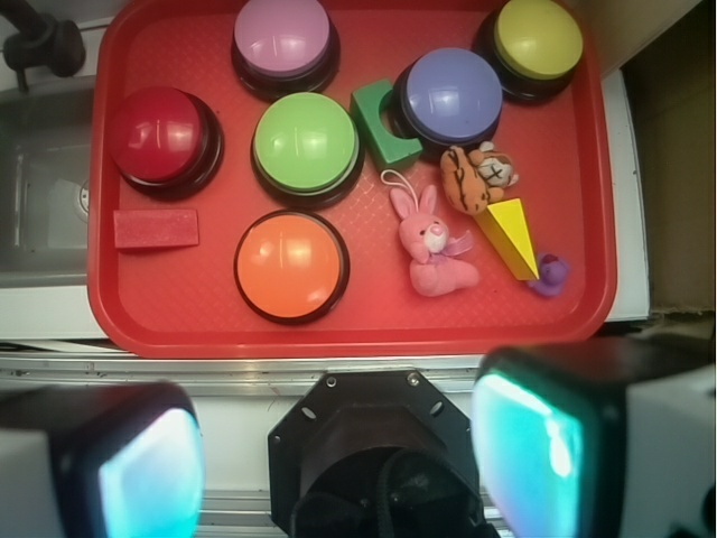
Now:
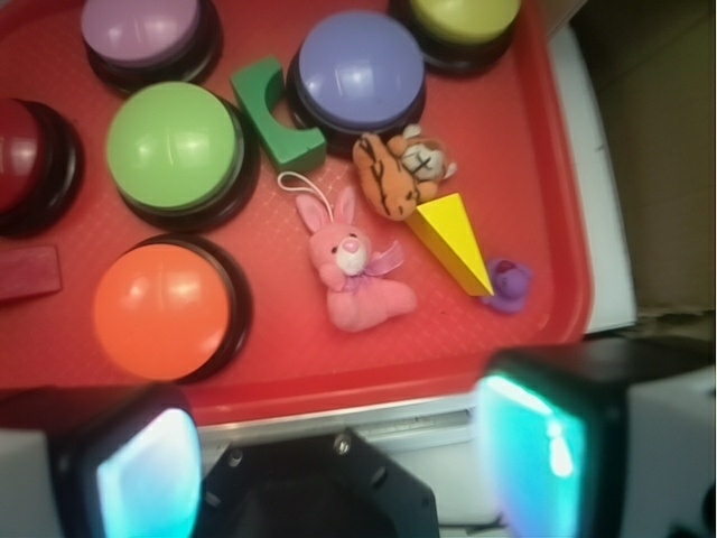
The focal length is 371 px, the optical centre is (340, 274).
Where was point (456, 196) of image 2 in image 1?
[518, 201]
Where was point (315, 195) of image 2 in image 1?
[406, 189]
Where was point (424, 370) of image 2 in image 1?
[476, 334]
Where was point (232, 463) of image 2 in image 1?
[327, 387]
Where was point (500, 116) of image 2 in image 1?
[555, 138]
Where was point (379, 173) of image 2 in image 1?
[460, 177]
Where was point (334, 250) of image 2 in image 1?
[422, 232]
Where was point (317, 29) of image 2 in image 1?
[423, 61]
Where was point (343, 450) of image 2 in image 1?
[413, 383]
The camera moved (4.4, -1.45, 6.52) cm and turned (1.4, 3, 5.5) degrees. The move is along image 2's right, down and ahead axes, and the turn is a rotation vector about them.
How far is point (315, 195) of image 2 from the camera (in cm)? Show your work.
In image 1: (406, 189)
Lens distortion: small
Without the rotation = (406, 189) rotated by (-1.4, -3, -5.5) degrees = (378, 194)
Disparity in x = 378 - 315 = 63 px
Pixels from centre = 378 - 340 = 38 px
Depth = (focal length * move right - pixels from centre * move ahead) / disparity = (371 * 4.4 - 38 * 6.52) / 63 = (1632.4 - 247.76) / 63 = 1384.64 / 63 = 22.0 cm
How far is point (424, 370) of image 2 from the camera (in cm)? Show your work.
In image 1: (476, 334)
Lens distortion: small
Without the rotation = (476, 334) rotated by (-1.4, -3, -5.5) degrees = (460, 330)
Disparity in y = 330 - 370 = -40 px
Pixels from centre = 330 - 274 = 56 px
Depth = (focal length * move down - pixels from centre * move ahead) / disparity = (371 * (-1.45) - 56 * 6.52) / (-40) = (-537.95 - 365.12) / (-40) = -903.07 / (-40) = 22.6 cm
